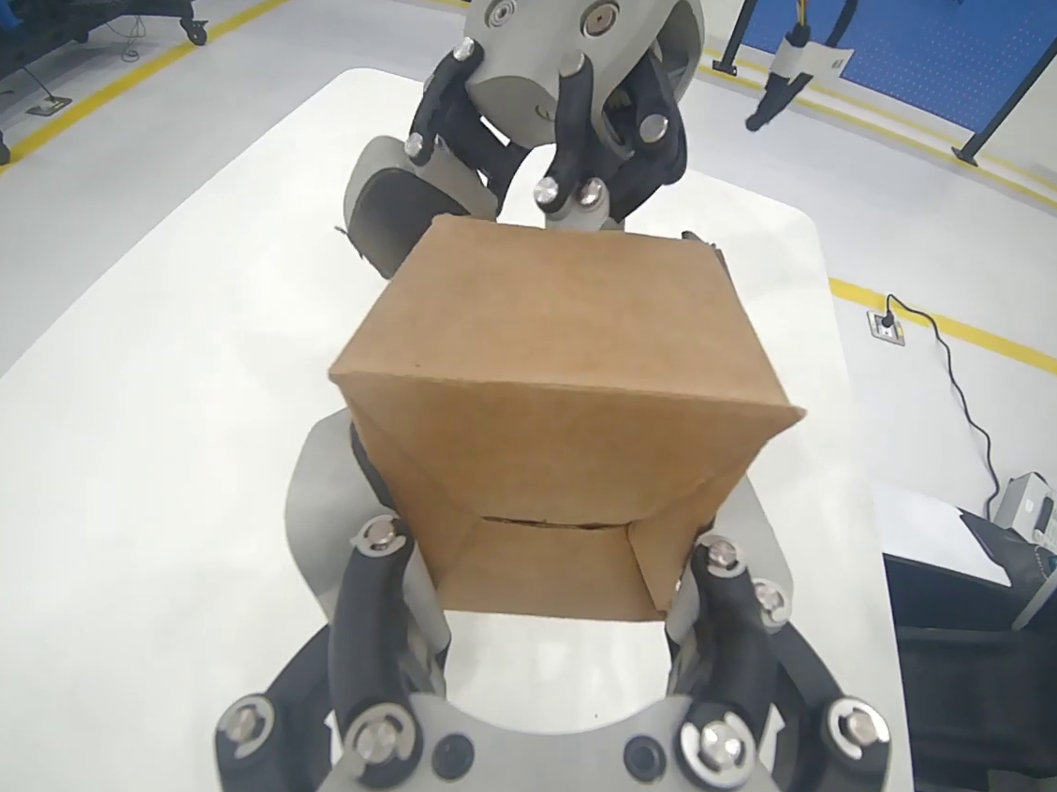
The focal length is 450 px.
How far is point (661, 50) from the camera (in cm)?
13.2
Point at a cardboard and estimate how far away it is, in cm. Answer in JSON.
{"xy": [557, 403], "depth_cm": 7.6}
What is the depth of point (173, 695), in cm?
19.4
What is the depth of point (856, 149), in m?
2.153
